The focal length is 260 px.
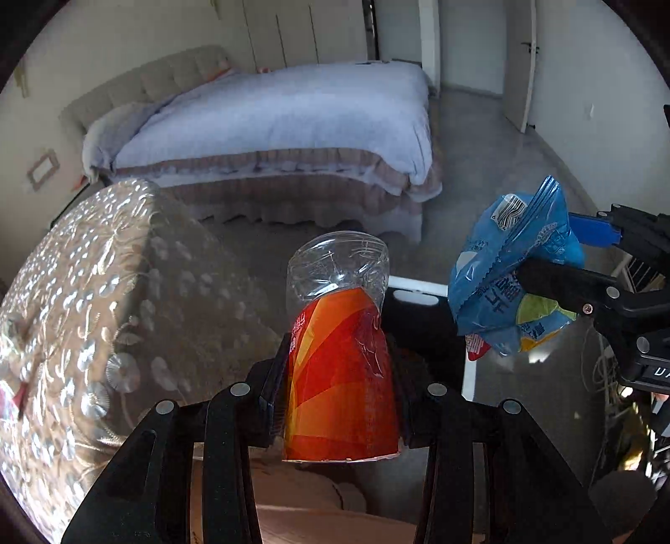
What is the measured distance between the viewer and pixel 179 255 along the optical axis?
0.207 meters

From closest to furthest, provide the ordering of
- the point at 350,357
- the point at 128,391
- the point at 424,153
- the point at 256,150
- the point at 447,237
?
the point at 350,357 < the point at 128,391 < the point at 424,153 < the point at 256,150 < the point at 447,237

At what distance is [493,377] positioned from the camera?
543mm

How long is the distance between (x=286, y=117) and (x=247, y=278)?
1.522ft

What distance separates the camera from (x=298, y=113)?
1.951ft

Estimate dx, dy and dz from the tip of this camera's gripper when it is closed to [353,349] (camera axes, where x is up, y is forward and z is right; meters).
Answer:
(0.013, -0.053, 0.006)

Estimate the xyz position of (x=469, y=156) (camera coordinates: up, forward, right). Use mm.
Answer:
(729, 1249, 783)

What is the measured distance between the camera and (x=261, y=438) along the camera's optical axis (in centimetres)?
6.3

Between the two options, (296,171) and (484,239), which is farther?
(296,171)

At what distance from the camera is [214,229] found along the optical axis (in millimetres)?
1046

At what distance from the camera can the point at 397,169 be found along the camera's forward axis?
22.96 inches

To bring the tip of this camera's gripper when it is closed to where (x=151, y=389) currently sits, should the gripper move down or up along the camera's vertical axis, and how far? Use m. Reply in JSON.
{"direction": "down", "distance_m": 0.031}

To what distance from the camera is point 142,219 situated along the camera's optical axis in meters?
0.194

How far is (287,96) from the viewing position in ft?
2.007

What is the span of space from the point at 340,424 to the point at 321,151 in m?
0.711

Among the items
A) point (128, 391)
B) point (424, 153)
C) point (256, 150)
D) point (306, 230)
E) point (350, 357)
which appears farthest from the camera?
point (306, 230)

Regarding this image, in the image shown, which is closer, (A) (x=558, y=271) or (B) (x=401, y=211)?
(A) (x=558, y=271)

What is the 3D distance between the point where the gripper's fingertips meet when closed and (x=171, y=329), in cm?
13.2

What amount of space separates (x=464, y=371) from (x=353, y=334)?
31.1cm

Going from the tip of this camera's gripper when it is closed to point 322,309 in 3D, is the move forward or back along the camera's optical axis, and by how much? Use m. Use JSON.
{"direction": "back", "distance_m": 0.045}

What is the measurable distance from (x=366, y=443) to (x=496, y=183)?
1.387 meters

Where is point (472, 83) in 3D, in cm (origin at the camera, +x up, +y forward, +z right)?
(285.1, 250.5, 197.4)

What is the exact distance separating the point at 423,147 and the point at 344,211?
1.164 ft

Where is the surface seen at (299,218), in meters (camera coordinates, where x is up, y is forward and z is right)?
(0.227, 0.920, -0.134)

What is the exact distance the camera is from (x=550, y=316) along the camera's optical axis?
3.66 inches

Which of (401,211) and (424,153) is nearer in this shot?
(424,153)

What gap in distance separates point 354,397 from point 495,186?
1344 millimetres
